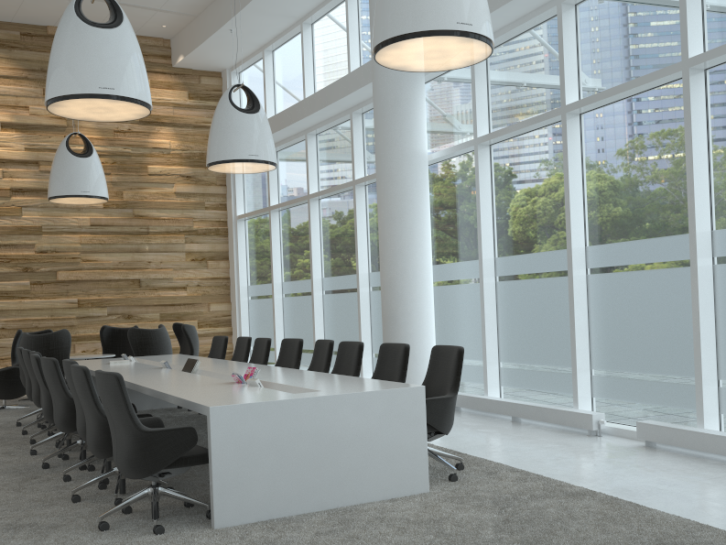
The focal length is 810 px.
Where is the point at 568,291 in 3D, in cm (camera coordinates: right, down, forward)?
(211, 20, 828)

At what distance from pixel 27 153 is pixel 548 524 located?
43.2 ft

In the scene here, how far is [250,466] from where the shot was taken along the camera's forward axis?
492 centimetres

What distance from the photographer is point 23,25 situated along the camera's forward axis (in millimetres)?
15181

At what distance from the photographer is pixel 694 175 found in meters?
6.55

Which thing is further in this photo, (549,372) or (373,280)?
(373,280)

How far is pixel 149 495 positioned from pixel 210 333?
1135 centimetres

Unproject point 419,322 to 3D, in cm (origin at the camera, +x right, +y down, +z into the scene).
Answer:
(69, 61, 982)

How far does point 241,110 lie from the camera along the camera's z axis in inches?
394

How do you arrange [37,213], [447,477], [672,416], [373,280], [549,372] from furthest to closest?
[37,213], [373,280], [549,372], [672,416], [447,477]

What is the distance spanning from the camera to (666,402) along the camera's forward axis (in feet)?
23.2

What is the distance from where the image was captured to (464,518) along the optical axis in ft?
15.5

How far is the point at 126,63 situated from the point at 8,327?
9.35 metres

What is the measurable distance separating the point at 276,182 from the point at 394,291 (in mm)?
5905

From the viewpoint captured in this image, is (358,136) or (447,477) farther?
(358,136)

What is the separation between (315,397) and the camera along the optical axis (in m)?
5.13

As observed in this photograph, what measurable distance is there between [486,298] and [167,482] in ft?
15.6

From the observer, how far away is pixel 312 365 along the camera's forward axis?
844cm

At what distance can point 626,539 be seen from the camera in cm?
419

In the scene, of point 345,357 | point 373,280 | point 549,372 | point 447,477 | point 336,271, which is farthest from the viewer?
point 336,271

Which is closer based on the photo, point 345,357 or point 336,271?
point 345,357

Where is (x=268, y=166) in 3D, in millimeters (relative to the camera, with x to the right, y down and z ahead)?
(-1171, -1319, 10208)

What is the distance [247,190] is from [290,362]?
792 cm
